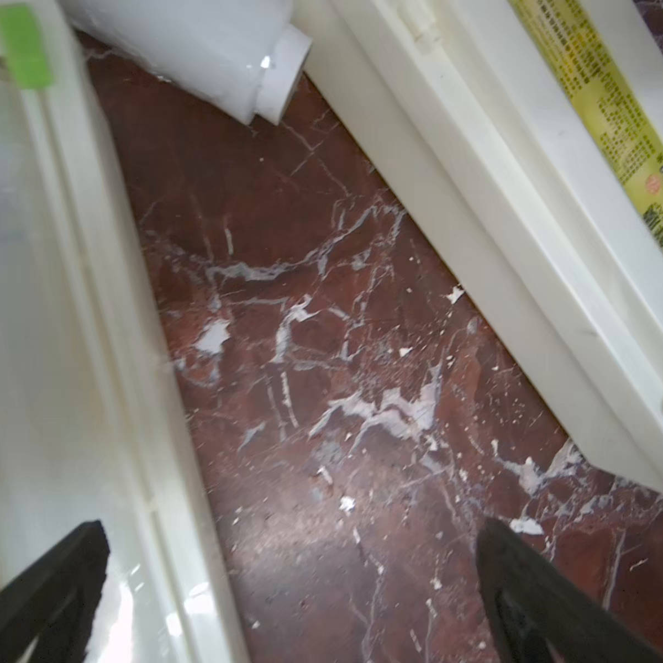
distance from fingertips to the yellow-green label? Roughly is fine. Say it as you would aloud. twenty-one centimetres
